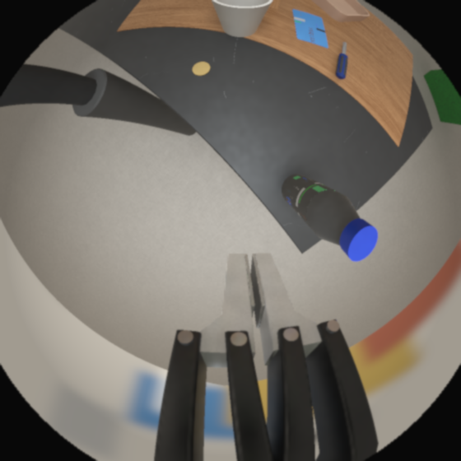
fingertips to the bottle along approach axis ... 4 centimeters
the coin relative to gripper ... left 5 centimeters / up 19 centimeters / forward 16 centimeters
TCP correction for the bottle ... right 7 centimeters / up 1 centimeter
